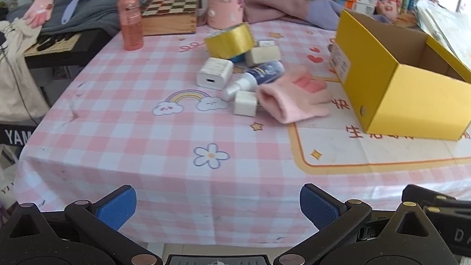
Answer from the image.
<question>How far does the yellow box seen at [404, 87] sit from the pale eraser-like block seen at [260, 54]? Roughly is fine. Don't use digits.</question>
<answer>twenty-three centimetres</answer>
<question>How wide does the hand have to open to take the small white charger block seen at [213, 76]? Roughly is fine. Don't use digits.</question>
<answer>five centimetres</answer>
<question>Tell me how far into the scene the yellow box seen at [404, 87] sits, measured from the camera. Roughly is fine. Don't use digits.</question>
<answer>twenty-six centimetres</answer>
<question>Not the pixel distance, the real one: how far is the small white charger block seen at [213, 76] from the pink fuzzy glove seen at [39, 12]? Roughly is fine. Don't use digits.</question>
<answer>sixty-one centimetres</answer>
